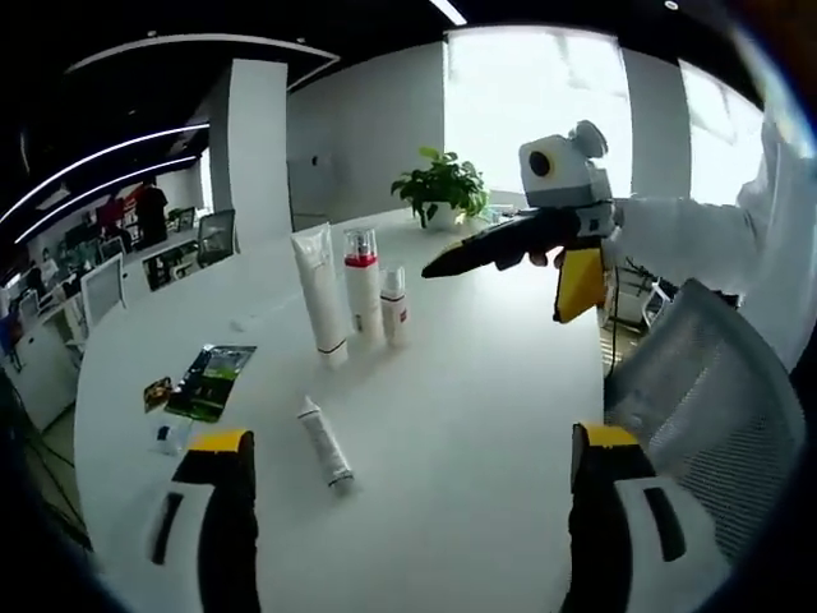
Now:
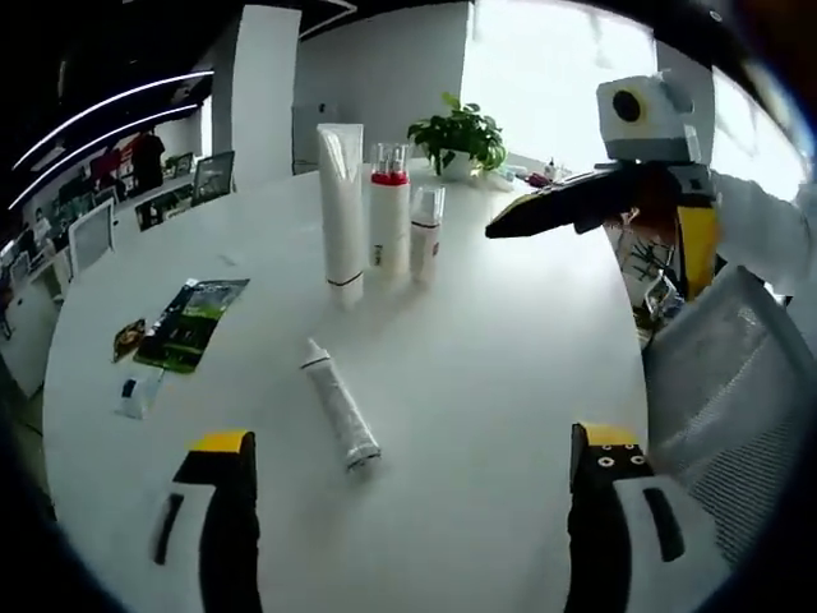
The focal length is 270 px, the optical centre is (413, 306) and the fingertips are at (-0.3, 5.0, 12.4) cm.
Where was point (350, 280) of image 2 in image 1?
[335, 348]
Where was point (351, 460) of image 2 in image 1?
[331, 480]
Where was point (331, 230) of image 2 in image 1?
[312, 311]
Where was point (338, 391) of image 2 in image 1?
[324, 433]
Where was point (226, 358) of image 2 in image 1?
[241, 410]
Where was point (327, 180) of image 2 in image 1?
[304, 273]
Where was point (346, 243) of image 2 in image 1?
[326, 320]
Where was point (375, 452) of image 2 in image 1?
[348, 474]
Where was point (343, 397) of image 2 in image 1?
[327, 437]
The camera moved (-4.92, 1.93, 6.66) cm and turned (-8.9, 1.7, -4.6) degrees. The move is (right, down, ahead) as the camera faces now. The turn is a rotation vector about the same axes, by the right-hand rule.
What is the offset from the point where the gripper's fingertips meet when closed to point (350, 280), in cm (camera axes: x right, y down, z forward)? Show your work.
In image 1: (335, 348)
Lens distortion: too large to triangulate
Estimated depth ~ 27.1 cm
Right of the camera = (x - centre x) * depth / focal length = (350 - 413) * 27.1 / 270 = -6.3 cm
Down from the camera = (y - centre y) * depth / focal length = (280 - 306) * 27.1 / 270 = -2.6 cm
Offset = (right, down, depth) - fingertips = (-6.3, -2.6, 27.1) - (-0.3, 5.0, 12.4) = (-6.0, -7.6, 14.7) cm
Would closing now pinch that exact spot? no
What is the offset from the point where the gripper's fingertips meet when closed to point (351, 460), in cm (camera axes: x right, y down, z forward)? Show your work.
In image 1: (331, 480)
Lens distortion: too large to triangulate
Estimated depth ~ 13.9 cm
Right of the camera ~ -3.7 cm
Down from the camera ~ 9.1 cm
Offset = (right, down, depth) - fingertips = (-3.7, 9.1, 13.9) - (-0.3, 5.0, 12.4) = (-3.4, 4.1, 1.5) cm
Would closing now pinch that exact spot? no
